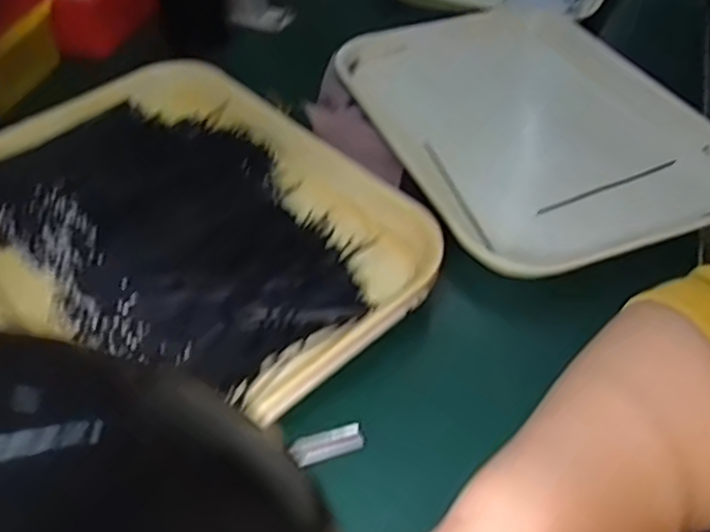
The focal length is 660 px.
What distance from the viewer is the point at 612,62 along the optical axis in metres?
0.567

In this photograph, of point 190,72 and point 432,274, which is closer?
point 432,274

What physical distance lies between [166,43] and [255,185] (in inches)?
10.22

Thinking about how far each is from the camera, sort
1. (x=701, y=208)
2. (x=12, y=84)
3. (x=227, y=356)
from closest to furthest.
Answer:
(x=227, y=356) < (x=701, y=208) < (x=12, y=84)

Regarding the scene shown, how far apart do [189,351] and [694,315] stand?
0.785ft

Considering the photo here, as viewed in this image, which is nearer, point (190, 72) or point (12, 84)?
point (190, 72)

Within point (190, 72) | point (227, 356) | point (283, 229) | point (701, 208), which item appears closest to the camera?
point (227, 356)

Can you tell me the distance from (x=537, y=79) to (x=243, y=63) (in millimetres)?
279

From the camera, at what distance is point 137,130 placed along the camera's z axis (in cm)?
47.2

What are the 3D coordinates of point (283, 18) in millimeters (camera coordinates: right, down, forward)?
(-73, -255, 659)

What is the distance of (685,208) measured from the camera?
460 millimetres

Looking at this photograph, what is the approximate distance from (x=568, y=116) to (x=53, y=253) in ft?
1.449

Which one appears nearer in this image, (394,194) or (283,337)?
(283,337)

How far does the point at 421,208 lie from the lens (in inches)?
15.80

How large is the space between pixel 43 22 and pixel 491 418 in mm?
498

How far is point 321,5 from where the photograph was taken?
747mm

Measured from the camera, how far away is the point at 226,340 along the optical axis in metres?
0.350

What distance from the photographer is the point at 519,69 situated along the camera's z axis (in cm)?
59.6

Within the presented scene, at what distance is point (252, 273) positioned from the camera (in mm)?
377

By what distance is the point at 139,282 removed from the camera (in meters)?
0.367

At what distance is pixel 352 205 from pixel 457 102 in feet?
0.859

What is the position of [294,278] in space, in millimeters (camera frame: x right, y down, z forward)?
(-35, 7, 375)

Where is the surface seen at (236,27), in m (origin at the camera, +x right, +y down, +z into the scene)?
(-0.116, -0.233, 0.625)
